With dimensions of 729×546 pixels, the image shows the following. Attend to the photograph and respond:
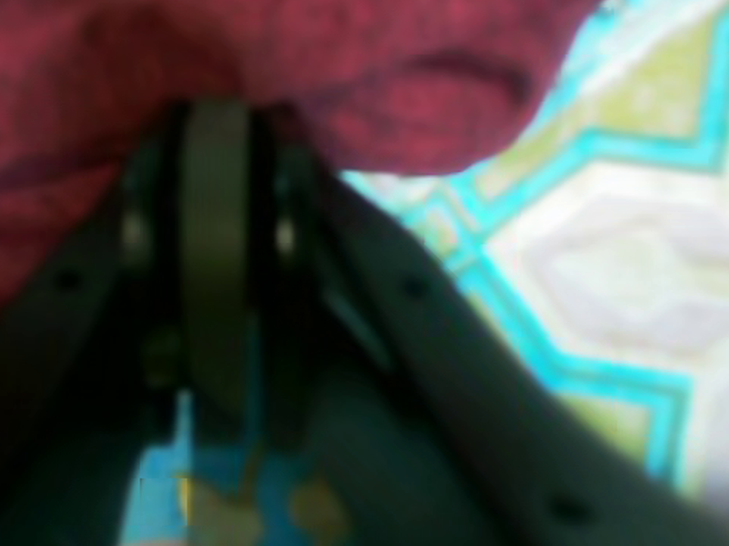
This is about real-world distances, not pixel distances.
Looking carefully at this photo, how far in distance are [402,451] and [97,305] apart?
32 mm

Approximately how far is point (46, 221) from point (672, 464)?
0.097 meters

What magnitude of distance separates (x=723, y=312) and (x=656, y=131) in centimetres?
2.7

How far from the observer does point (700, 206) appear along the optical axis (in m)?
0.123

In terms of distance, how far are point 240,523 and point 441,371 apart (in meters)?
0.066

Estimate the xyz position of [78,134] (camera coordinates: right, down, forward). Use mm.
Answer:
(-40, -19, 107)

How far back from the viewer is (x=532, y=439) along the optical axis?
67mm

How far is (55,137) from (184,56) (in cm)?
2.2

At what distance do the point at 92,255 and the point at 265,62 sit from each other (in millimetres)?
38

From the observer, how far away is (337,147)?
0.111 meters

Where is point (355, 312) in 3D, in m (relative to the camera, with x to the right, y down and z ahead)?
(-0.001, 0.004, 0.084)

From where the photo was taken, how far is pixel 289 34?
106mm

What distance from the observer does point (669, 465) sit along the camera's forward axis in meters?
0.127

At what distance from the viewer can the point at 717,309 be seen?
12.5 cm

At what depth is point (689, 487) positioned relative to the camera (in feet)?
0.417

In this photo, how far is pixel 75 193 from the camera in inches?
4.36

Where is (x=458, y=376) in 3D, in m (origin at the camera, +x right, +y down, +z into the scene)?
(0.008, 0.009, 0.073)

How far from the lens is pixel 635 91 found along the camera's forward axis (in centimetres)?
12.1
